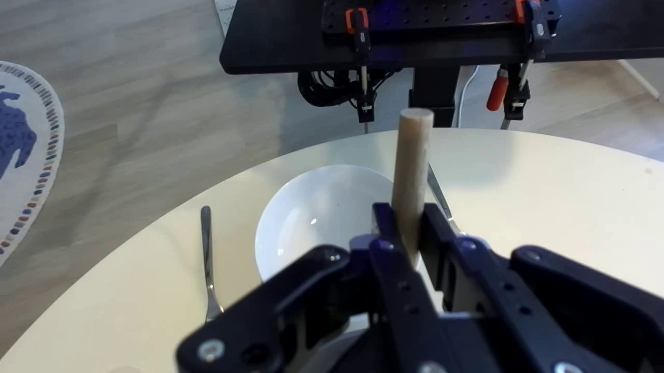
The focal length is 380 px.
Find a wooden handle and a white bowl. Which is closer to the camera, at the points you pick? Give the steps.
Wooden handle: at (416, 118), depth ≈ 14.8 cm
White bowl: at (317, 213), depth ≈ 45.5 cm
Depths: 14.8 < 45.5
Closer to the camera: wooden handle
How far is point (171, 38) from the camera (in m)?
1.907
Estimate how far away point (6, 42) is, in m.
2.021
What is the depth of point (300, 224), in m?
0.447
